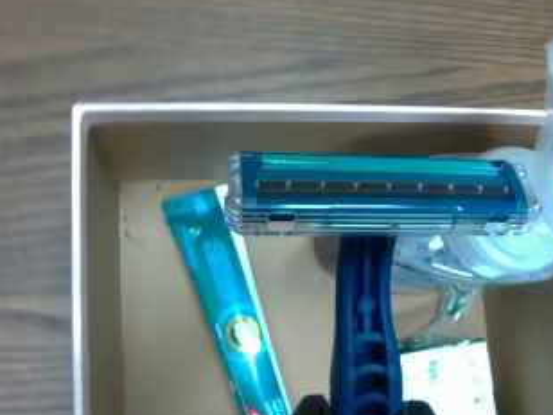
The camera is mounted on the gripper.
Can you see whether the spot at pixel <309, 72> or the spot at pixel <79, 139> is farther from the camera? the spot at pixel <309, 72>
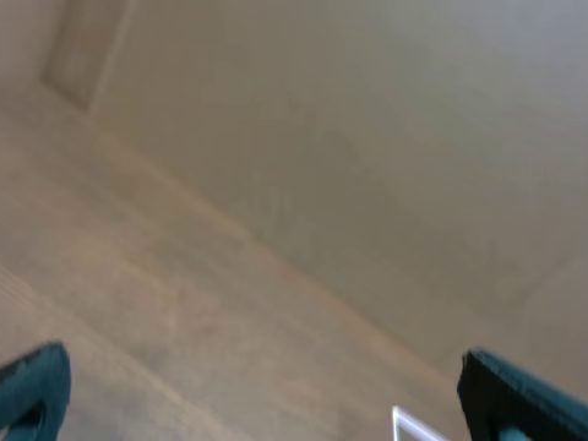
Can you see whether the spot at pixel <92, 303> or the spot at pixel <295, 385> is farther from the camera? the spot at pixel <295, 385>
